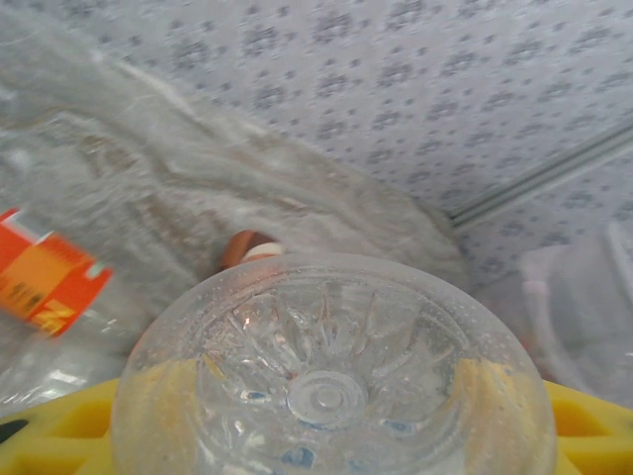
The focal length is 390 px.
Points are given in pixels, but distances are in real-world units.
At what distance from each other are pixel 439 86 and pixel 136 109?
1.322 feet

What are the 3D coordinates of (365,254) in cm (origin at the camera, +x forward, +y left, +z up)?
(59.1, -6.7, -2.5)

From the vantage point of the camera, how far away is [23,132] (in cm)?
33.4

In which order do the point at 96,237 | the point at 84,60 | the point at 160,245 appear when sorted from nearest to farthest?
1. the point at 96,237
2. the point at 160,245
3. the point at 84,60

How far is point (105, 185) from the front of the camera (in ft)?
1.195

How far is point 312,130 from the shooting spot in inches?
23.86

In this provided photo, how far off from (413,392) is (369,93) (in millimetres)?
536

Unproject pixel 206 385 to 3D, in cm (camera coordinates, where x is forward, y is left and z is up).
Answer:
(7.3, 2.2, -2.8)

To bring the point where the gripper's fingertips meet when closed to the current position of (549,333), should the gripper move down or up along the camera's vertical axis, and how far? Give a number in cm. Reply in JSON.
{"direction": "down", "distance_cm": 7.3}

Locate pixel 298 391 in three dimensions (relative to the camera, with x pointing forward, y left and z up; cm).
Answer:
(7.4, 0.4, -2.9)

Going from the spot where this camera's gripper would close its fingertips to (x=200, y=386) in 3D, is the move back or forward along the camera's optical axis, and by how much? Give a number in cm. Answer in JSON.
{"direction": "back", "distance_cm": 2.1}

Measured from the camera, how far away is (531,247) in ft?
2.541

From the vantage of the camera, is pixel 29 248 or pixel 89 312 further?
pixel 89 312

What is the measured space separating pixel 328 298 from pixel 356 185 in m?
0.584

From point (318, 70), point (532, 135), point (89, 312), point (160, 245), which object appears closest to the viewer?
point (89, 312)

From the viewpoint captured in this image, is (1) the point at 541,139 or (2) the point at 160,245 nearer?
(2) the point at 160,245

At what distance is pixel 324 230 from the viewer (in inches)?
21.79

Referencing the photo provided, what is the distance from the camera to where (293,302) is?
8.5 centimetres

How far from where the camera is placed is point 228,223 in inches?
17.48

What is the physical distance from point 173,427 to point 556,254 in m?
0.528

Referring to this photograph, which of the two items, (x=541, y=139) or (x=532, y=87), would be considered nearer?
(x=532, y=87)

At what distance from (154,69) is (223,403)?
1.623ft

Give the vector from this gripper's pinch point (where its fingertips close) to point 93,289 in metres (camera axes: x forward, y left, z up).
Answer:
(0.174, 0.159, -0.001)

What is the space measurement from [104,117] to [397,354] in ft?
1.379

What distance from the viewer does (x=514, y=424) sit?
0.063 metres

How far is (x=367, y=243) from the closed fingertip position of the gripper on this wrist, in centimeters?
52.0

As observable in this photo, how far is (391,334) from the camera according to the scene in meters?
0.082
